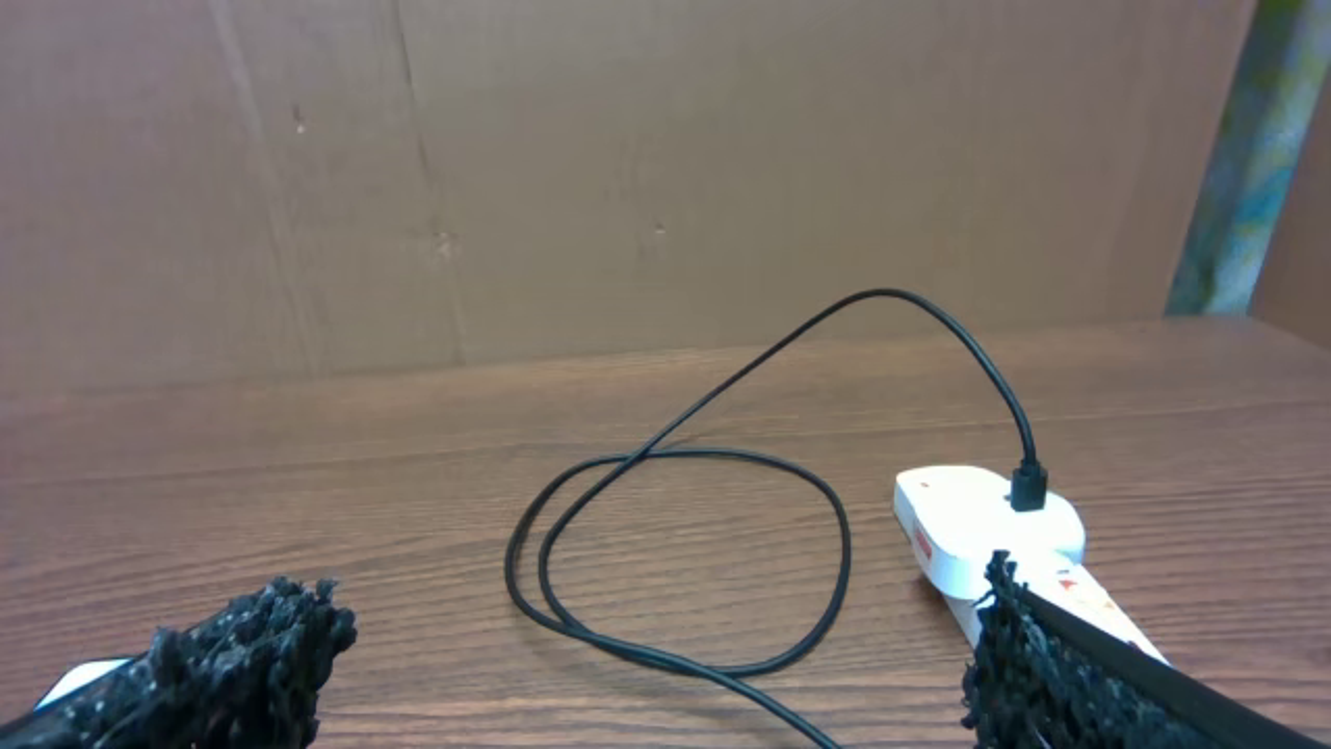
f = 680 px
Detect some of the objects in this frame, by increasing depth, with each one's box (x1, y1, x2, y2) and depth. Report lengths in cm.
- white plastic object: [894, 466, 1086, 599], 31.2 cm
- white power strip: [894, 466, 1165, 662], 31.2 cm

